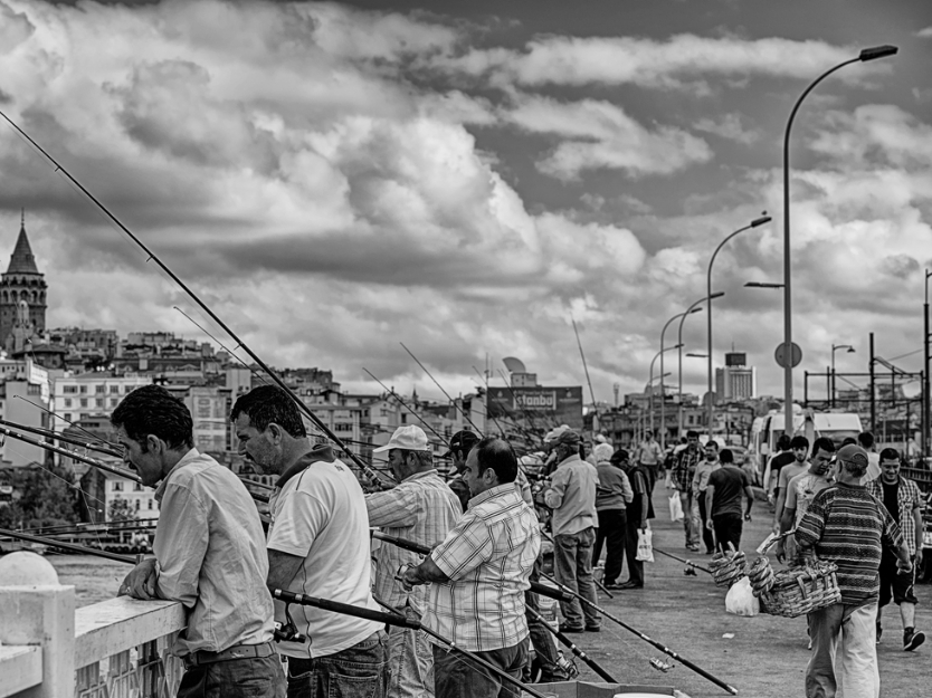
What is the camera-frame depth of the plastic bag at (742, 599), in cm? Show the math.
Edge pixels: (746, 576), (745, 616)
Physical size across the line of sight ≈ 23.8 cm
Size in pixels = √((746 - 745)² + (616 - 576)²) = 40 px
Focal length ≈ 1500 px
Depth = focal length · physical size / size in pixels = 1500 · 23.8 / 40 = 892.5 cm
